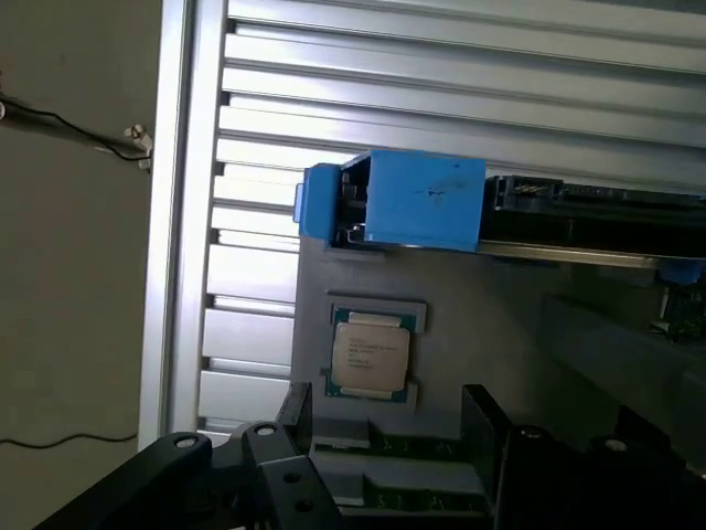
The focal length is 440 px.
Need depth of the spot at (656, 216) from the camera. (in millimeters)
About 100 millimeters from the camera.
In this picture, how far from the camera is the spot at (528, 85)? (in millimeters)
244 millimeters.
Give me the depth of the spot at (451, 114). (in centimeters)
The depth is 24.7 centimeters.
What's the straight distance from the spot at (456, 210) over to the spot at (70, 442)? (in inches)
Around 54.6 inches, point to point.
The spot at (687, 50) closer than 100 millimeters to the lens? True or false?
False
